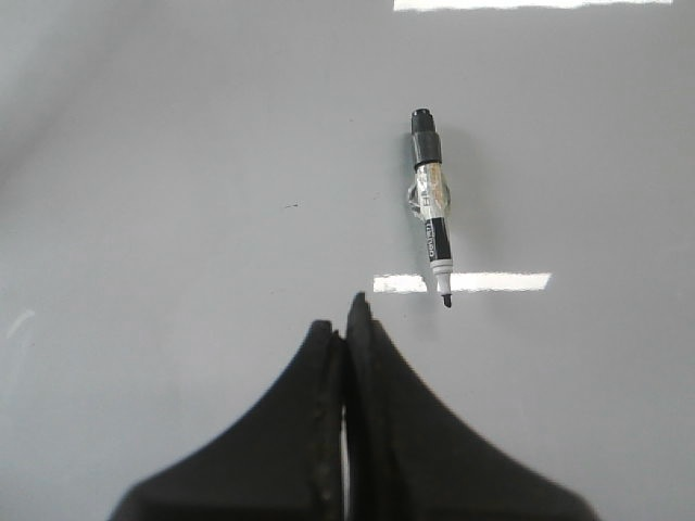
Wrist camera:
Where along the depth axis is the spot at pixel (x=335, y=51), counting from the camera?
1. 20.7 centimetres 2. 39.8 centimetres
2. 39.8 centimetres
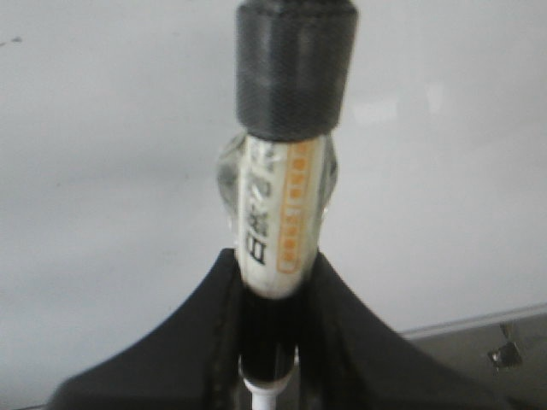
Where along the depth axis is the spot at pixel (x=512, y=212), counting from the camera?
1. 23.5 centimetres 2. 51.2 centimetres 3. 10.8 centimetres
1. 23.5 centimetres
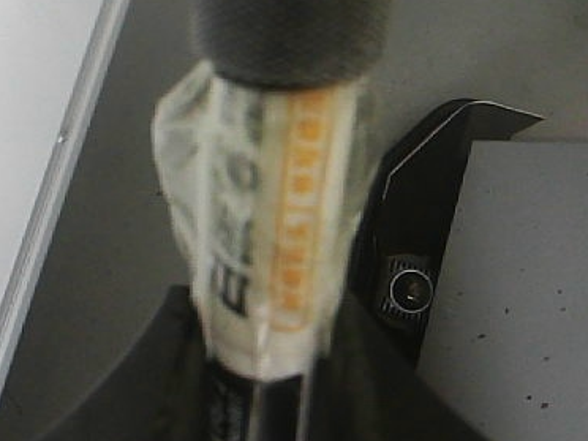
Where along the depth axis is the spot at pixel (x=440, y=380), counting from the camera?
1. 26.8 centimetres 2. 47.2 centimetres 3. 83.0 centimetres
3. 83.0 centimetres
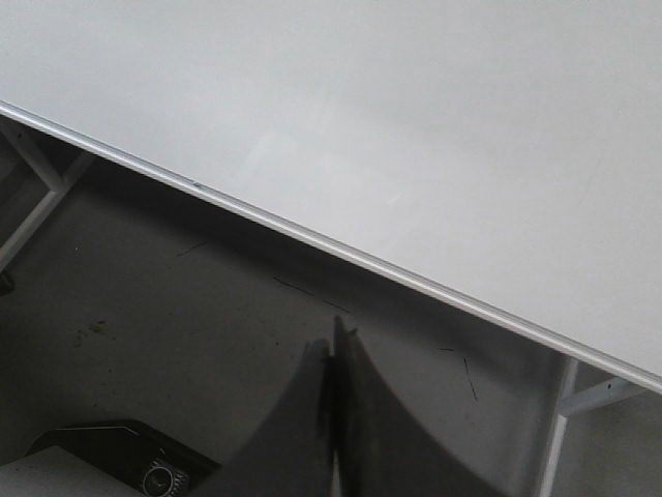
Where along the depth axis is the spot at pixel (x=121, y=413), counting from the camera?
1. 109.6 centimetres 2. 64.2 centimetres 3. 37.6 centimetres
1. 109.6 centimetres
